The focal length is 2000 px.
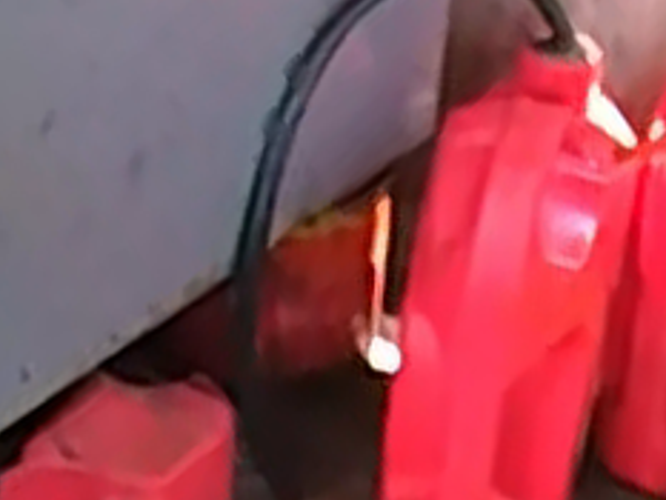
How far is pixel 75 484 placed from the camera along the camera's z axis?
42.63 inches

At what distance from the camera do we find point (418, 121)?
1.209 m

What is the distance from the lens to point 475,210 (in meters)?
1.043

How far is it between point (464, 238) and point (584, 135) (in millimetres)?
105

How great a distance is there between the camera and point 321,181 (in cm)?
117.5

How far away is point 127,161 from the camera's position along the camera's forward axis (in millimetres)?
984

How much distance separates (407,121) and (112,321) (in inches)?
10.85

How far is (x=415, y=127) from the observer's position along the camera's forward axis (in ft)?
3.973

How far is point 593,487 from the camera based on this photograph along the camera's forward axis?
4.077ft

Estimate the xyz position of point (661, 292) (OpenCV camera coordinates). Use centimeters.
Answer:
(19.3, 2.5, 117.7)

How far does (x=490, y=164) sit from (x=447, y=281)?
6.8cm

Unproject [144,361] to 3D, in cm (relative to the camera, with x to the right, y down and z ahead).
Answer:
(-10.6, 6.2, 112.3)

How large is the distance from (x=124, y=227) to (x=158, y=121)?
55 millimetres

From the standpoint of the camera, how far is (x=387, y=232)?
1266 millimetres

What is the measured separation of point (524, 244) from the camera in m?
1.027

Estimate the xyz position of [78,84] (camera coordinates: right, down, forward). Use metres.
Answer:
(-0.120, -0.078, 0.937)
